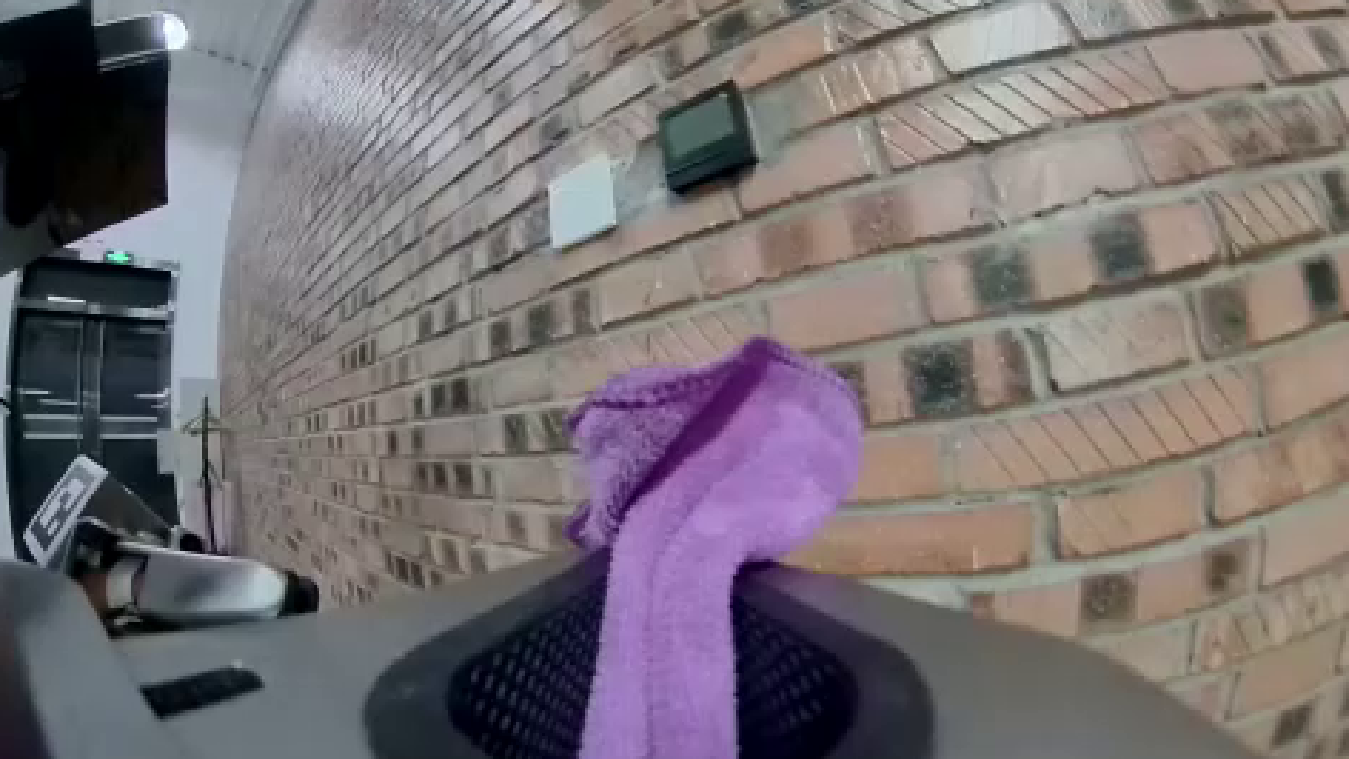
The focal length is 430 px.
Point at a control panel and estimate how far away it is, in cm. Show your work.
Location: (711, 135)
Edges: (666, 157), (749, 118)
Size in the image = sqrt((749 - 666)**2 + (157 - 118)**2) = 92 px
Physical size ~ 8.5 cm
Depth = focal length * physical size / size in the image = 430 * 8.5 / 92 = 39.7 cm
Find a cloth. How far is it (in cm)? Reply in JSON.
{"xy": [697, 554], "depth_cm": 8.4}
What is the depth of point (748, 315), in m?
0.359
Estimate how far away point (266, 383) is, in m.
1.541
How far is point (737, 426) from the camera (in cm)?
9.8
